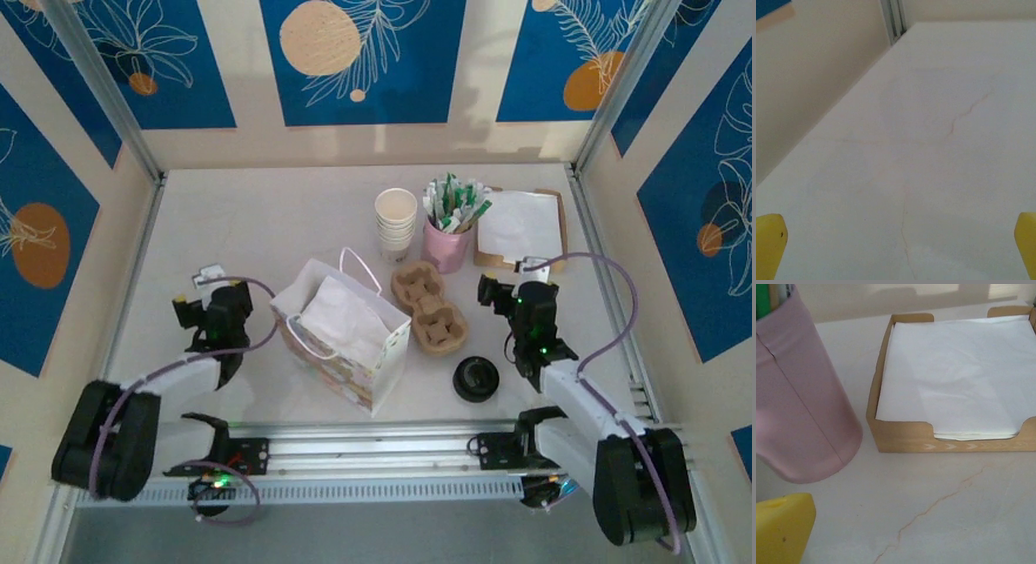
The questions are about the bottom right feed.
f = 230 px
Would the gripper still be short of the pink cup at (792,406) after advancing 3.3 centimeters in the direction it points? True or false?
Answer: true
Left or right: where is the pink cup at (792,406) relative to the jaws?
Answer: left
